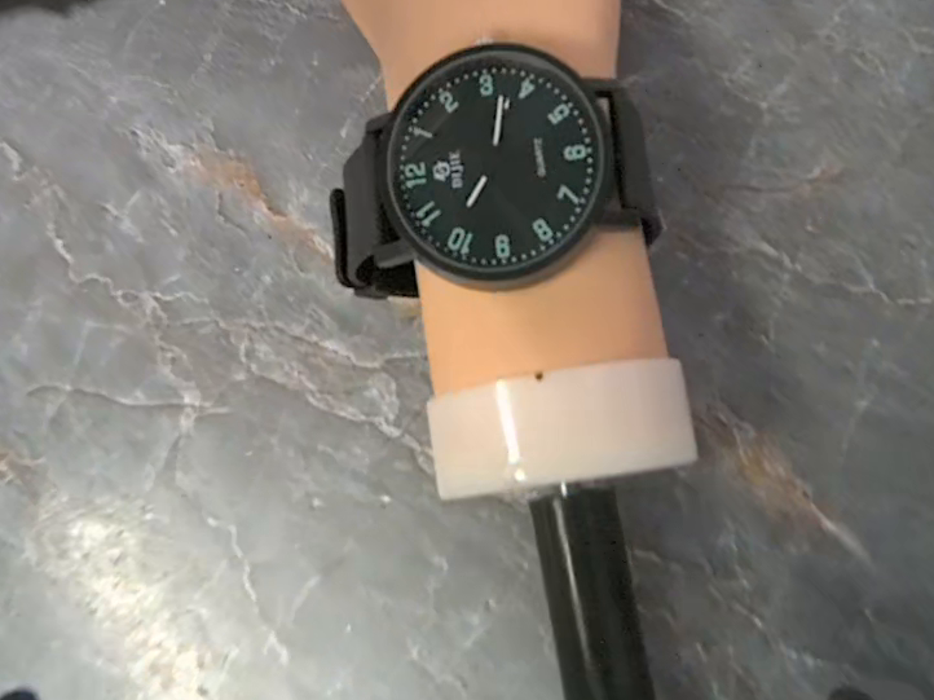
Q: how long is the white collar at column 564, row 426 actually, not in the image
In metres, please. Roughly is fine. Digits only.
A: 0.04
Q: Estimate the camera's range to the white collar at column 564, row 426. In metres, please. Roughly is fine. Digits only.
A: 0.14
